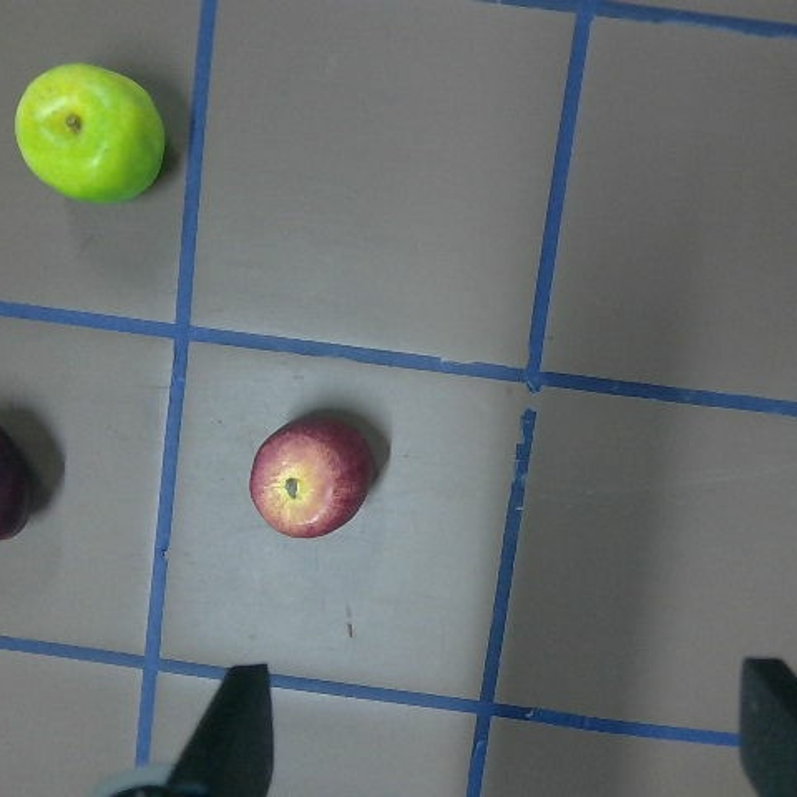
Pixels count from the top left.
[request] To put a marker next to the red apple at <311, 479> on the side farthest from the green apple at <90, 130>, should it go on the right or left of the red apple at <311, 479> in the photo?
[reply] Right.
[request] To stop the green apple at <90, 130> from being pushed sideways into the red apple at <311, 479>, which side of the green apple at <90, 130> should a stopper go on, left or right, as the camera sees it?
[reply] Right.
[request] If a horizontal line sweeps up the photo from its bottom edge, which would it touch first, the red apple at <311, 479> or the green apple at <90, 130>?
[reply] The red apple.
